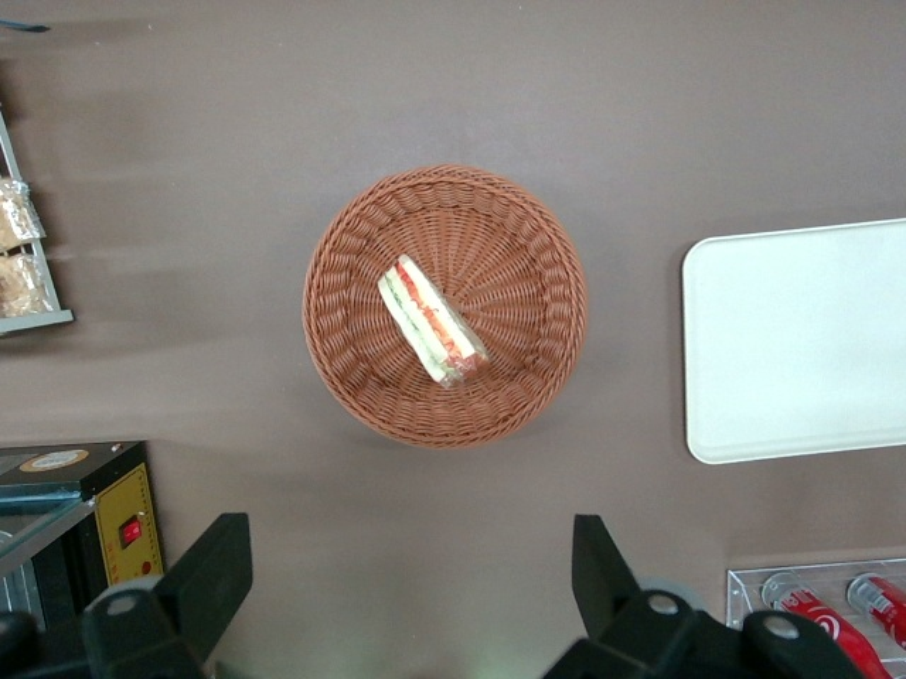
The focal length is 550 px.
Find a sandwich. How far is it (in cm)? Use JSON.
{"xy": [450, 352], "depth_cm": 50.9}
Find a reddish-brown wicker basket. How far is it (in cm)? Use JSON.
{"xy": [496, 251], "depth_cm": 59.9}
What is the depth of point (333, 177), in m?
0.60
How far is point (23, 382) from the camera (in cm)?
63.4
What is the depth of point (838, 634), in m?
0.62
